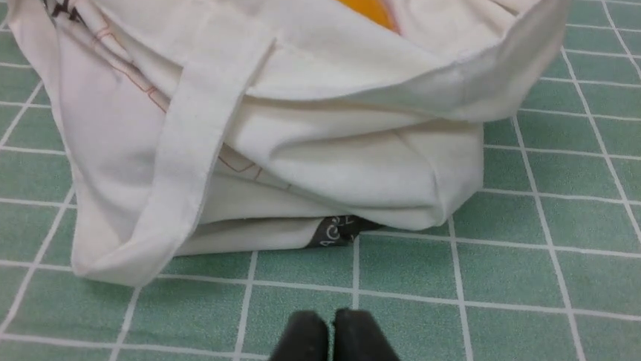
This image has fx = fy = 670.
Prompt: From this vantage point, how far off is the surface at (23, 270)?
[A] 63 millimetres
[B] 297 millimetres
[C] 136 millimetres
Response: [B] 297 millimetres

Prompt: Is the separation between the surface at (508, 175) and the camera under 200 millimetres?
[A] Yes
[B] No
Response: [B] No

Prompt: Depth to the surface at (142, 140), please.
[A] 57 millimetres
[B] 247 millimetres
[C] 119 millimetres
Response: [B] 247 millimetres

